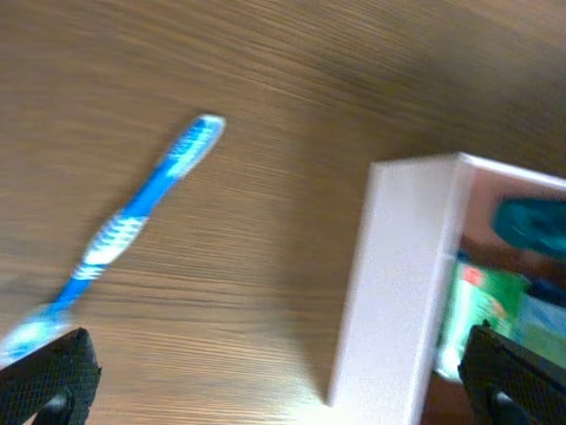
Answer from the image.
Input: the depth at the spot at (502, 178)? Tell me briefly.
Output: In this image, the depth of the spot at (502, 178) is roughly 10.2 in.
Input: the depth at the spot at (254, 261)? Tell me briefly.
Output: In this image, the depth of the spot at (254, 261) is roughly 10.6 in.
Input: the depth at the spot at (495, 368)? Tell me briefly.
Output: In this image, the depth of the spot at (495, 368) is roughly 3.2 in.
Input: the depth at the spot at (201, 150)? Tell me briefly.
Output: In this image, the depth of the spot at (201, 150) is roughly 10.0 in.
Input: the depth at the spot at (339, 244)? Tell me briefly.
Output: In this image, the depth of the spot at (339, 244) is roughly 11.2 in.
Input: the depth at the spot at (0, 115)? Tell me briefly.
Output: In this image, the depth of the spot at (0, 115) is roughly 8.8 in.
